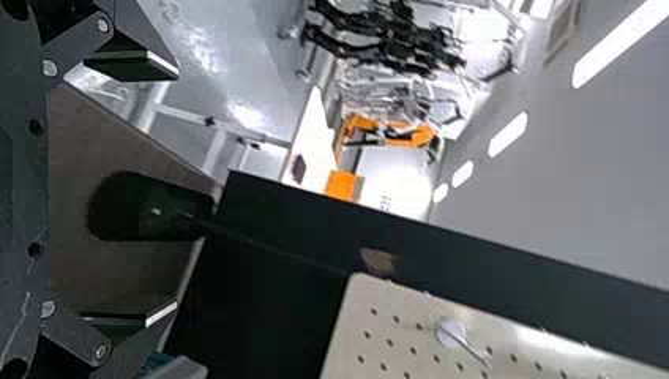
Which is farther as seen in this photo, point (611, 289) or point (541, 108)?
point (541, 108)

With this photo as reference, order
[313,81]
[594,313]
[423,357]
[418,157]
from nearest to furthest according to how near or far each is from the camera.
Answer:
1. [423,357]
2. [594,313]
3. [313,81]
4. [418,157]

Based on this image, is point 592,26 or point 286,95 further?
point 592,26

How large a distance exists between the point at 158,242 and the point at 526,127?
15.154 feet

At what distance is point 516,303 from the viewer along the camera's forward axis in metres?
0.498

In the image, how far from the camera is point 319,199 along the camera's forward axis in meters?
0.577

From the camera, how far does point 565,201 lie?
306.9cm

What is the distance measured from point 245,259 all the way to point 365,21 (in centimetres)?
245.5

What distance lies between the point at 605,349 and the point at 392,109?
390.2cm

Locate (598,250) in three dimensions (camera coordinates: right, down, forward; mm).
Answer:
(1980, 466, 2537)

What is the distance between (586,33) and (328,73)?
2.829 meters

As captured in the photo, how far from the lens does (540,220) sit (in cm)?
332.6

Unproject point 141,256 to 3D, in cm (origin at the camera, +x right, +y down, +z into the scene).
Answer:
(-25.3, 9.0, 44.4)

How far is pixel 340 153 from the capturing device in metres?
5.305

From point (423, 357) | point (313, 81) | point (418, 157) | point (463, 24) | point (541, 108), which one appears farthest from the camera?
point (418, 157)

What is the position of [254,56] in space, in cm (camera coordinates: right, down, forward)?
(-51.0, -84.4, 217.1)

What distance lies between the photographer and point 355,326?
0.426 metres

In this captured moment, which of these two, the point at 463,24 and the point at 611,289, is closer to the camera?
the point at 611,289

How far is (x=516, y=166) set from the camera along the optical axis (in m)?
4.100

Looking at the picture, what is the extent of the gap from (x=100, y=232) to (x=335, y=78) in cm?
421.7

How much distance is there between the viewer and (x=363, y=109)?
4932 mm

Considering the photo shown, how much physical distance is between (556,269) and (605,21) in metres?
4.207

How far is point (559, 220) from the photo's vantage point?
3057mm
